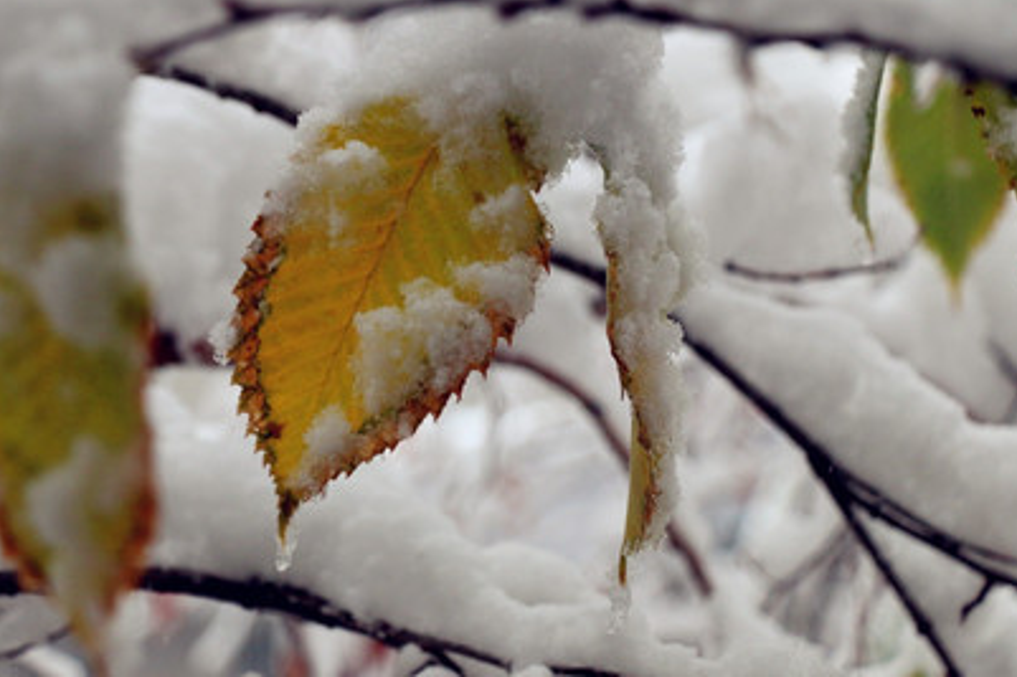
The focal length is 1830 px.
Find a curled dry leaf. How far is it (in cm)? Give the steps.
Pixel: (57, 406)
Edges: (46, 234), (92, 650)
Span in pixels = √((92 - 46)² + (650 - 234)²) = 419 px
Real span ≈ 5.4 cm
Distance = focal length × real span / span in pixels = 1830 × 5.4 / 419 = 23.6 cm
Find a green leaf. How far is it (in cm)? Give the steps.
Pixel: (942, 166)
Edges: (904, 62), (962, 275)
Span in pixels = √((962 - 904)² + (275 - 62)²) = 221 px
Real span ≈ 5.5 cm
Distance = focal length × real span / span in pixels = 1830 × 5.5 / 221 = 45.5 cm
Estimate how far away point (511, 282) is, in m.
0.32
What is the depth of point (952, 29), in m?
0.24
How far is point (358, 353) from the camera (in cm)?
31.8
